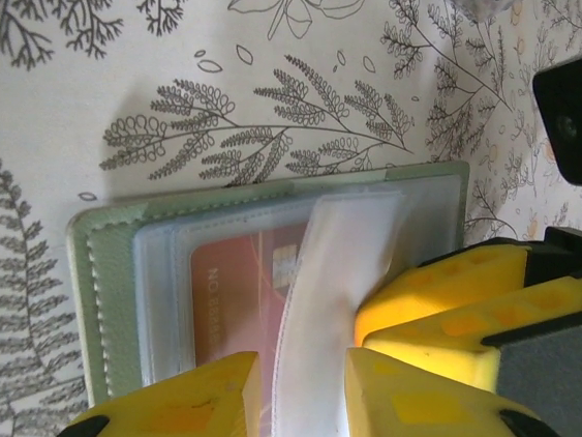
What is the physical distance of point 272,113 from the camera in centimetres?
10.7

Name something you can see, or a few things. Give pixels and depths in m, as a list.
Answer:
- holder (106, 273): 0.084 m
- red card (236, 294): 0.100 m

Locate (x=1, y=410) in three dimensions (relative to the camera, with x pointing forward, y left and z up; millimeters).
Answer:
(78, 56, -37)

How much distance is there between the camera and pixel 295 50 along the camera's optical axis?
10.8cm

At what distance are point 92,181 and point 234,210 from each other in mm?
32

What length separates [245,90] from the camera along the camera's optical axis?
100 millimetres

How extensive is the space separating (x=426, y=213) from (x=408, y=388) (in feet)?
0.319

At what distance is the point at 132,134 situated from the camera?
85mm

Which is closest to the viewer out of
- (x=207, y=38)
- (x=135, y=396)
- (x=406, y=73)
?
(x=135, y=396)

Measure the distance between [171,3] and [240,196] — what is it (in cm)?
4.5

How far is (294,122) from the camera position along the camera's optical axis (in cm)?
11.3

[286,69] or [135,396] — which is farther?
[286,69]

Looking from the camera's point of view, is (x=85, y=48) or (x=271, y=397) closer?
(x=85, y=48)

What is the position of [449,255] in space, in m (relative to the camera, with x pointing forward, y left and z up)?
(0.153, -0.060, -0.014)

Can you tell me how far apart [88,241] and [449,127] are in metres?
0.145

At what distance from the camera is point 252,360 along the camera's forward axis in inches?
3.35

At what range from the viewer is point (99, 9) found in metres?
0.076

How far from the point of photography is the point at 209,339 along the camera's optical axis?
97 millimetres
